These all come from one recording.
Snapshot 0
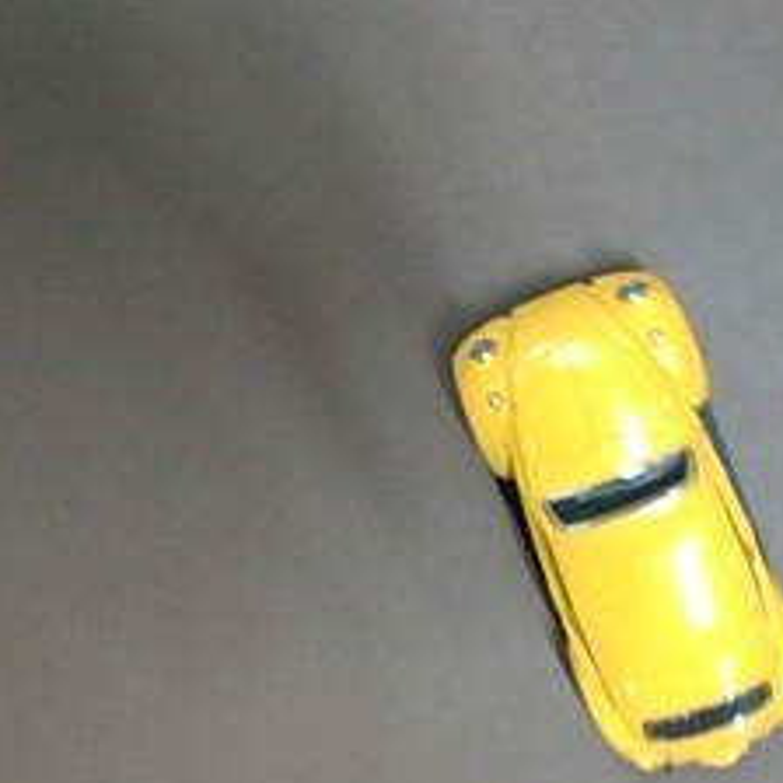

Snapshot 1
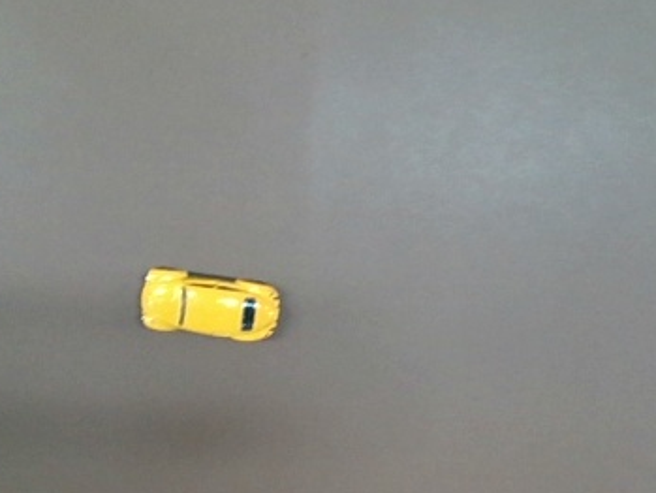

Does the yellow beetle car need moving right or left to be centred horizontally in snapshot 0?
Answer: Left.
